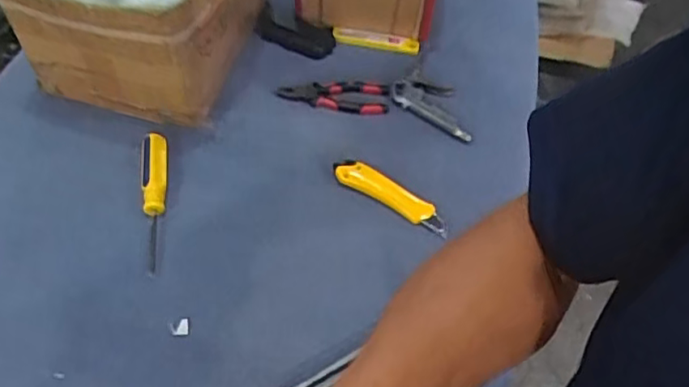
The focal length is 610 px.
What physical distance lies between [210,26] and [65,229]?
1.006ft

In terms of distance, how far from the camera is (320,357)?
25.39 inches

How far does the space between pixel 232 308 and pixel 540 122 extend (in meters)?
0.409

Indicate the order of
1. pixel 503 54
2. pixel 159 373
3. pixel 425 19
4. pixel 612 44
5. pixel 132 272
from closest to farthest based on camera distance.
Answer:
1. pixel 159 373
2. pixel 132 272
3. pixel 425 19
4. pixel 503 54
5. pixel 612 44

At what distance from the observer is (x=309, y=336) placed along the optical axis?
65.2 centimetres

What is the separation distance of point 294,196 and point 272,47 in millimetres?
260

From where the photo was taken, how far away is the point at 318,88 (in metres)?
0.834

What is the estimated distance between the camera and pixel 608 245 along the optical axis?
0.336m

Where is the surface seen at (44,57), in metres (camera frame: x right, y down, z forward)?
(-0.376, -0.172, 0.762)

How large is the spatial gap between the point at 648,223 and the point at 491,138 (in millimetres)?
570

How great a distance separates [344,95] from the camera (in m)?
0.834

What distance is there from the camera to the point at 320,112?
0.834 meters

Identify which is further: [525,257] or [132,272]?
[132,272]

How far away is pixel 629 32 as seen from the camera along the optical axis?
6.020ft

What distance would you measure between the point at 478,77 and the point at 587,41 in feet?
2.789

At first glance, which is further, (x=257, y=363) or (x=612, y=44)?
(x=612, y=44)

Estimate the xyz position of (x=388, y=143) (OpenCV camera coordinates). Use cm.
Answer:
(5.7, -6.4, 78.5)

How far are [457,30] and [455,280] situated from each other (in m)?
0.682

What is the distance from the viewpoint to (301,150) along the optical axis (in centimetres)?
77.8

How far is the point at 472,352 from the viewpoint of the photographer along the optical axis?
32.4cm

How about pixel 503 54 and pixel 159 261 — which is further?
pixel 503 54

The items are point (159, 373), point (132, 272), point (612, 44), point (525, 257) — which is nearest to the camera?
point (525, 257)

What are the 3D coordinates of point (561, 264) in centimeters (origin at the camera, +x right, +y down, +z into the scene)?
(12.9, 4.2, 36.0)
